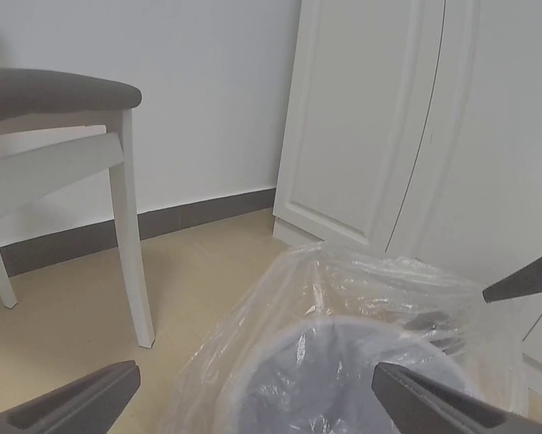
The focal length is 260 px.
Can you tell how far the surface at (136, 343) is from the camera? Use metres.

About 0.42 metres.

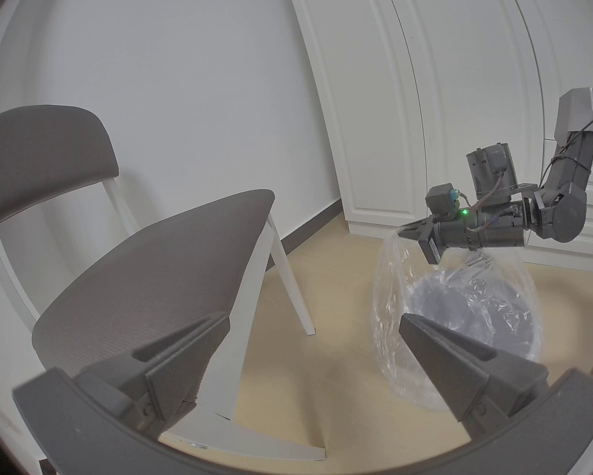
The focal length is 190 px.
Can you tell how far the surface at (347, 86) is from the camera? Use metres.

About 0.57 metres.

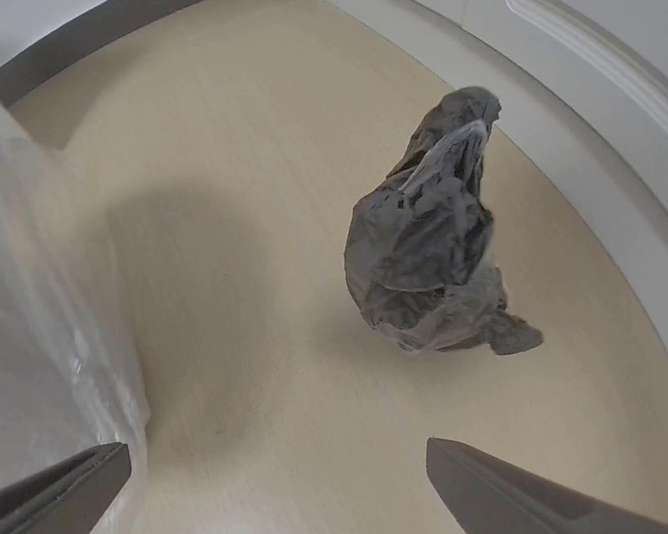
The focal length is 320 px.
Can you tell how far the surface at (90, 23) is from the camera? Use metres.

About 0.48 metres.

